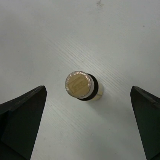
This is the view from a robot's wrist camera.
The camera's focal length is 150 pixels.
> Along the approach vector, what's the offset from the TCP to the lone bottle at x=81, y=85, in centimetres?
roughly 0.5 cm
